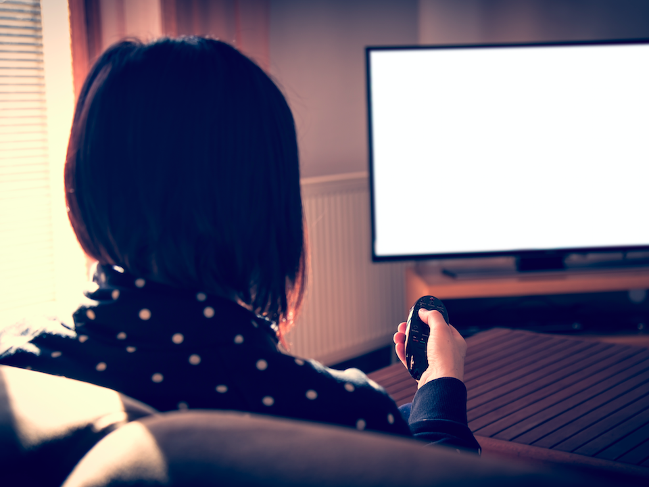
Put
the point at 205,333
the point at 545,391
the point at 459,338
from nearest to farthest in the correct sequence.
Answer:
the point at 205,333
the point at 459,338
the point at 545,391

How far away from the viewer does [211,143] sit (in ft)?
2.07

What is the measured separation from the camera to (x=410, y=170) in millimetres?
2474

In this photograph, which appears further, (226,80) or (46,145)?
(46,145)

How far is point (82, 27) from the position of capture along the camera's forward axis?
7.28ft

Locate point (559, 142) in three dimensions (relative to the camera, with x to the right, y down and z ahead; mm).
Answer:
(883, -380, 2421)

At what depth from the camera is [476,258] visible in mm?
2697

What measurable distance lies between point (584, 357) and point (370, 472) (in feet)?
4.65

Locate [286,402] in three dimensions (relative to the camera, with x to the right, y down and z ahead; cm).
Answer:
(-3, 14, 57)

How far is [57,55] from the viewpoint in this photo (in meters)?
2.28

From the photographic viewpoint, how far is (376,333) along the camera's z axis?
116 inches

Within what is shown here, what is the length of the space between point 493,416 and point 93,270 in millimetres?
894

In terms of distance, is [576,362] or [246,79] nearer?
[246,79]

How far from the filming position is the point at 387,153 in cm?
247

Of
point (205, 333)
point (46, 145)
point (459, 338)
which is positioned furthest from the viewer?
point (46, 145)

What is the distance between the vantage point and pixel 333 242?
2.72 meters

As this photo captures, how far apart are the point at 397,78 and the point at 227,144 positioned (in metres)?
1.89

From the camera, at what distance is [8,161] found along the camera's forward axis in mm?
2201

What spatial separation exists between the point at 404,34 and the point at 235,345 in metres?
2.70

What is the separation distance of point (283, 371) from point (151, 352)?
12cm

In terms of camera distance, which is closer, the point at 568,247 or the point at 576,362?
the point at 576,362

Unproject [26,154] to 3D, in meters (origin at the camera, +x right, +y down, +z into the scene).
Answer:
(-0.99, -0.30, 2.25)

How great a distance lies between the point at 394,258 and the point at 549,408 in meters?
1.26
